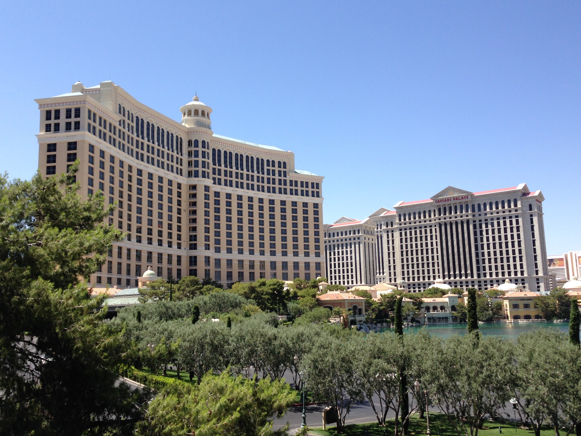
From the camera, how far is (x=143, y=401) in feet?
56.3

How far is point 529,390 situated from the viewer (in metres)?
26.9

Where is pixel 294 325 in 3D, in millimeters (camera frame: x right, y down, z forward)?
(383, 11216, 49244)

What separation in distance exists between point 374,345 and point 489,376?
319 inches

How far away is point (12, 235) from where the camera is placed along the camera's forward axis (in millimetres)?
15684

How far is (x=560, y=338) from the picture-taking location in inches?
1266

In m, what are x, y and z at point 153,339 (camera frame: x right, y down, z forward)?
(-13.38, 11.87, 46.05)

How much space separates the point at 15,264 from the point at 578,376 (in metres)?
28.7

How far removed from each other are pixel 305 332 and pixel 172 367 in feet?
83.5

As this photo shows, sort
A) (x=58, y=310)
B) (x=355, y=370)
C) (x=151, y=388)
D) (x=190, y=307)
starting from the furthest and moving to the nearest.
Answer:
(x=190, y=307)
(x=355, y=370)
(x=151, y=388)
(x=58, y=310)

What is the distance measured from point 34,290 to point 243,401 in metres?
7.66

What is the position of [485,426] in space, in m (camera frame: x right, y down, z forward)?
(14.56, 15.54, 35.44)

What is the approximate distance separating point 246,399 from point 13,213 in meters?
10.3

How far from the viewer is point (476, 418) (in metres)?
27.7

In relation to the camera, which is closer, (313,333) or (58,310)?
(58,310)

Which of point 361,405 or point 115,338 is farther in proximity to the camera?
point 361,405

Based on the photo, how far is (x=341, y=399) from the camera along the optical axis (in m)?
32.7

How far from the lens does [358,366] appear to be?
3241 cm

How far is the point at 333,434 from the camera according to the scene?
3193 cm

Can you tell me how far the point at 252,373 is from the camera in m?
55.5

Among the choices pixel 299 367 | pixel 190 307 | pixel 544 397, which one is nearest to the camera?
pixel 544 397

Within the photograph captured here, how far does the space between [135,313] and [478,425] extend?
162 ft

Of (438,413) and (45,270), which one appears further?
(438,413)
